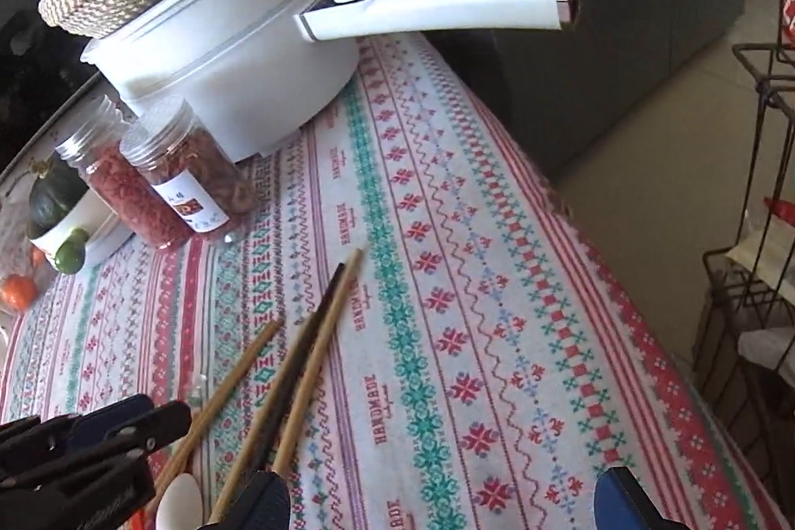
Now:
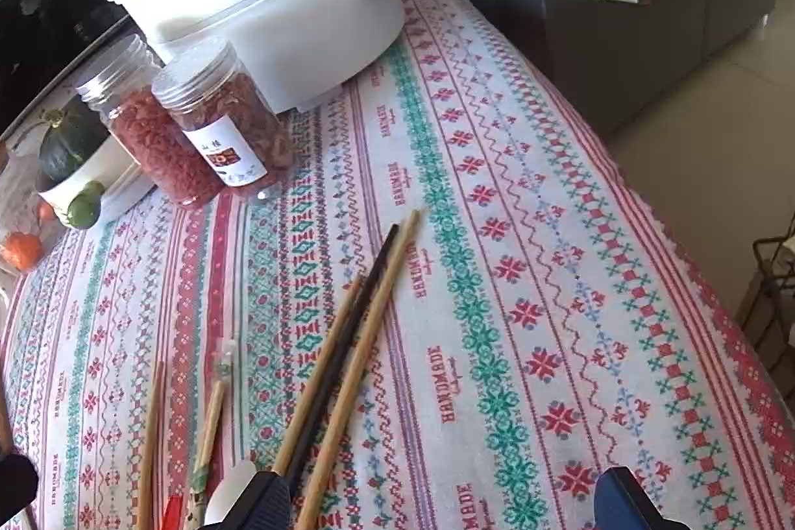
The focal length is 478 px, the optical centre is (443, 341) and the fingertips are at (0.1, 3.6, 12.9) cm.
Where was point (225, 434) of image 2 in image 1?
[196, 459]
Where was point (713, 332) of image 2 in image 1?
[631, 350]
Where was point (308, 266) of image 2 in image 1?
[265, 304]
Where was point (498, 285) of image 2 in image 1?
[428, 315]
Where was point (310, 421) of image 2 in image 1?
[263, 445]
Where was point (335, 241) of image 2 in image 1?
[289, 281]
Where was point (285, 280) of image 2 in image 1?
[246, 318]
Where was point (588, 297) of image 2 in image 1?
[510, 323]
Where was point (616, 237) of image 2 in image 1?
[540, 263]
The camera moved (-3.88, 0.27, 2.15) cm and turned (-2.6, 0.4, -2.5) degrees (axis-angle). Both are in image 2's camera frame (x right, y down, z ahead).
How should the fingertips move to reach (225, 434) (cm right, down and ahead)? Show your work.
Same point in image 1: (196, 459)
Lens distortion: too large to triangulate
Estimated depth ~ 24.8 cm
Right of the camera ~ -12.4 cm
Down from the camera ~ 5.3 cm
Offset = (right, down, depth) - fingertips = (-12.4, 5.3, 24.8) - (0.1, 3.6, 12.9) = (-12.5, 1.7, 11.9) cm
Between the fingers? no
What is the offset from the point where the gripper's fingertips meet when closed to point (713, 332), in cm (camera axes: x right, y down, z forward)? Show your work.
Same point in image 1: (631, 350)
Lens distortion: too large to triangulate
Estimated depth ~ 20.6 cm
Right of the camera ~ 13.1 cm
Down from the camera ~ -0.4 cm
Offset = (right, down, depth) - fingertips = (13.1, -0.4, 20.6) - (0.1, 3.6, 12.9) = (13.0, -4.0, 7.7) cm
Between the fingers? no
